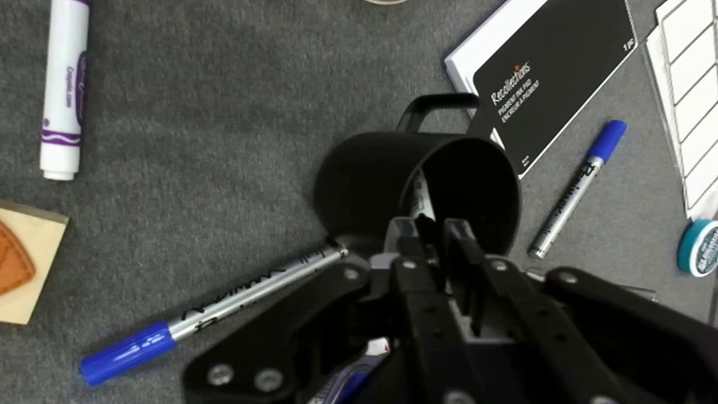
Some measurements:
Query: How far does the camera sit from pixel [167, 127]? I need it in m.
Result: 0.222 metres
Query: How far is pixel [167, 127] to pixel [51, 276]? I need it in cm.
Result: 9.6 centimetres
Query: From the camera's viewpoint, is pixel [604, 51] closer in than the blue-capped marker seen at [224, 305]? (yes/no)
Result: No
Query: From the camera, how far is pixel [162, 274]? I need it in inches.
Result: 9.3 inches
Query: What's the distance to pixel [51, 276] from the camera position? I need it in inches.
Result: 8.3 inches
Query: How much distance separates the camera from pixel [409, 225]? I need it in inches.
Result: 6.3 inches
